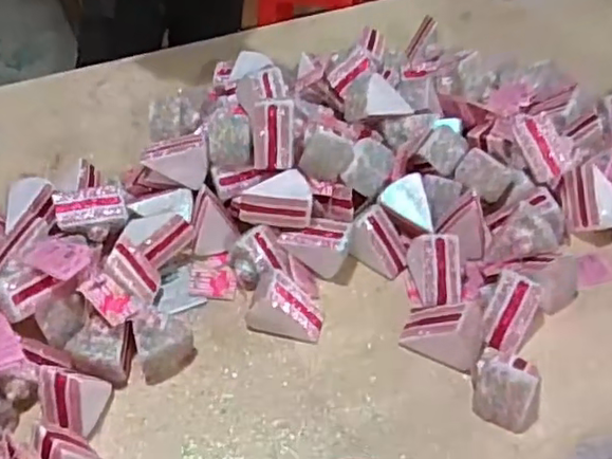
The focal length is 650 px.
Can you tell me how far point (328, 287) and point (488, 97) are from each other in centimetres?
42.0

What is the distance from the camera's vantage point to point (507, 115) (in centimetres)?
98.1

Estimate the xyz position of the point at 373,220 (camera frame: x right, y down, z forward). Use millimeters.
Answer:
(87, -13, 849)

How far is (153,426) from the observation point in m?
0.702

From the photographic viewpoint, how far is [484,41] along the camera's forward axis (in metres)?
1.266

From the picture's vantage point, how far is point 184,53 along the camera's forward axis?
46.42 inches

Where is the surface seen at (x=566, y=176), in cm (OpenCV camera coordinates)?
(35.3, -7.4, 90.3)

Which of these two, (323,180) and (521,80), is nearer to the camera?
(323,180)

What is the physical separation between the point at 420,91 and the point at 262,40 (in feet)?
1.352

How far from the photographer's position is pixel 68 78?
1126 millimetres

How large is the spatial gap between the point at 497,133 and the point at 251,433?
531 mm

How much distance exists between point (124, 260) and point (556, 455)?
1.661ft

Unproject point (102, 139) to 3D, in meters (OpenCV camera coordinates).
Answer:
(-0.332, -0.147, 1.036)

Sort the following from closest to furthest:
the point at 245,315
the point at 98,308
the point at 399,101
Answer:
the point at 98,308
the point at 245,315
the point at 399,101

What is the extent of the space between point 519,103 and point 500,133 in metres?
0.107

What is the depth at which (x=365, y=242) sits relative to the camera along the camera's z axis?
83.9 centimetres

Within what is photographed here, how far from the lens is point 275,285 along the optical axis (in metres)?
0.776

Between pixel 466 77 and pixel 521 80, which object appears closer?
pixel 466 77

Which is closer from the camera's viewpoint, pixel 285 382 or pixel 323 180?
pixel 285 382

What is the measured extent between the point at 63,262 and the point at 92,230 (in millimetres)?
105

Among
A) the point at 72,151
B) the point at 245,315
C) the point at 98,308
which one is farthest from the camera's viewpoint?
the point at 72,151

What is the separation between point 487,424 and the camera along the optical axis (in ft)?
2.286

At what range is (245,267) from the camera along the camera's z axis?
814mm
